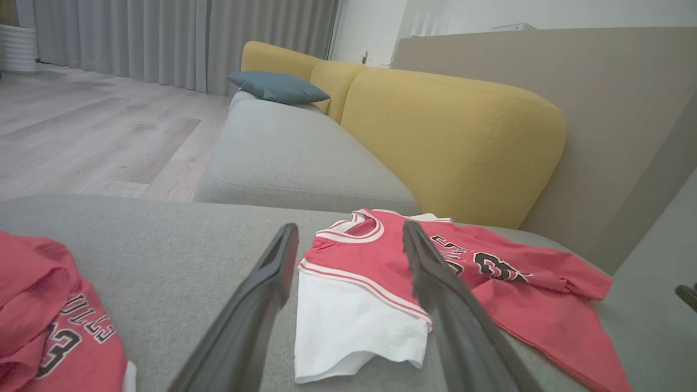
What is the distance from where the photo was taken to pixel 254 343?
0.064 m

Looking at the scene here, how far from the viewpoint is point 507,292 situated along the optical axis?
1.091 feet

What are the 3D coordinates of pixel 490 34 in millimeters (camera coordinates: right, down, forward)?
(552, -675, 1010)

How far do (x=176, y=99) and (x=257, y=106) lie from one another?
5.940ft

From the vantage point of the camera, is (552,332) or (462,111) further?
(462,111)

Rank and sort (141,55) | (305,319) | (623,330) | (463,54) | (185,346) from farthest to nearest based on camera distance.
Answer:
(141,55)
(463,54)
(623,330)
(305,319)
(185,346)

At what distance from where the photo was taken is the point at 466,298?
70mm

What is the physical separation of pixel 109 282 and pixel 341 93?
63.49 inches

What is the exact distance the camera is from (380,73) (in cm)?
126.4

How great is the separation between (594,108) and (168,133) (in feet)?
6.700

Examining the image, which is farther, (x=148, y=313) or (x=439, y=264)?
(x=148, y=313)

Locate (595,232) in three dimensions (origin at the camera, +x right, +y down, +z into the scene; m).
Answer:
(0.625, 0.062, 0.653)

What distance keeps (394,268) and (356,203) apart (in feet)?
1.114

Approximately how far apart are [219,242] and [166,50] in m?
3.603

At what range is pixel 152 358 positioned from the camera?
18.4 centimetres

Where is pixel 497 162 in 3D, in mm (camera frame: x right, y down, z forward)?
(368, -112, 652)

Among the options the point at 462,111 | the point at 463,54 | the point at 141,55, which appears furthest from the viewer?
the point at 141,55

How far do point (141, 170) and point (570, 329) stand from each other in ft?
4.877

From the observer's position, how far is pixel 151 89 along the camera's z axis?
2639mm

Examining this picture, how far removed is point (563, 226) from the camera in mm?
721

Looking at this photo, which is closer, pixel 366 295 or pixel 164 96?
pixel 366 295

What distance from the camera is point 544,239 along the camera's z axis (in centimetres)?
65.9

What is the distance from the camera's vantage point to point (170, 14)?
8.877 feet
